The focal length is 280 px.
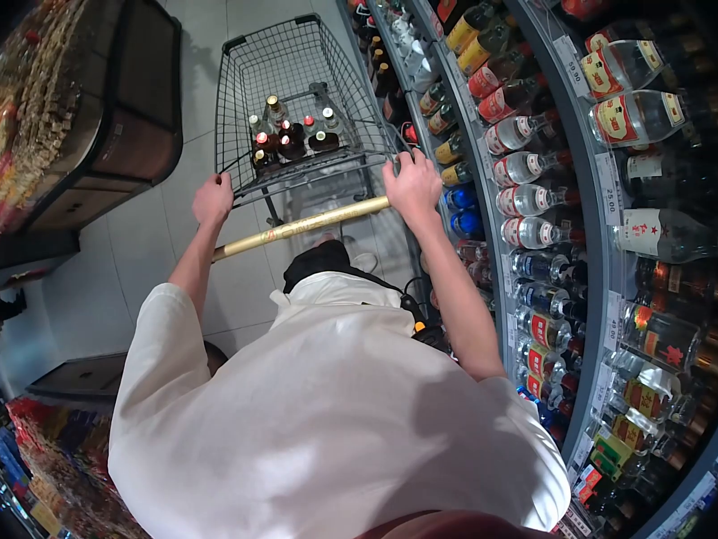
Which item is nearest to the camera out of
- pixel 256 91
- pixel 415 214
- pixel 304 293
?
pixel 415 214

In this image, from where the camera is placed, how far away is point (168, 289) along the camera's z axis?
259 millimetres

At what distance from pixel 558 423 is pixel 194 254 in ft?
3.285

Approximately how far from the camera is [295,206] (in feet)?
4.537

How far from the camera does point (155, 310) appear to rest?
0.223 m

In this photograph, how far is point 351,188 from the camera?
4.555 feet

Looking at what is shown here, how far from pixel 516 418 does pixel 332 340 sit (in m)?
0.251

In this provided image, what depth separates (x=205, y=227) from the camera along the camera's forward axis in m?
0.464

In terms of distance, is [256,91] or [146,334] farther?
[256,91]

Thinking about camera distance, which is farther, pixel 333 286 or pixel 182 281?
pixel 333 286

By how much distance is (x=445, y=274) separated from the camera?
1.462ft

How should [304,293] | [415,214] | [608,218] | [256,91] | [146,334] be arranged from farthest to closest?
[256,91] → [304,293] → [415,214] → [608,218] → [146,334]

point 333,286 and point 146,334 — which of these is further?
point 333,286

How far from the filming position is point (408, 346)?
373 mm

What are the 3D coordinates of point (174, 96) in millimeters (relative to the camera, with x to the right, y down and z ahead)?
(-1106, -1052, 1140)

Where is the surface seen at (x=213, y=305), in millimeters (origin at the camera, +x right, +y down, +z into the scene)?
(-838, 203, 1423)

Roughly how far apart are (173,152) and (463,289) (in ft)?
5.301

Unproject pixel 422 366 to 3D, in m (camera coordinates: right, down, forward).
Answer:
(0.082, 0.122, 0.330)

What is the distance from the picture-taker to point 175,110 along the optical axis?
117.3 centimetres

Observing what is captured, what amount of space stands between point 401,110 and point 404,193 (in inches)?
31.22

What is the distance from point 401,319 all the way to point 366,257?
98.8cm

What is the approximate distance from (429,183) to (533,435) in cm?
44.2

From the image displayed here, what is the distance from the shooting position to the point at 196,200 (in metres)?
0.526
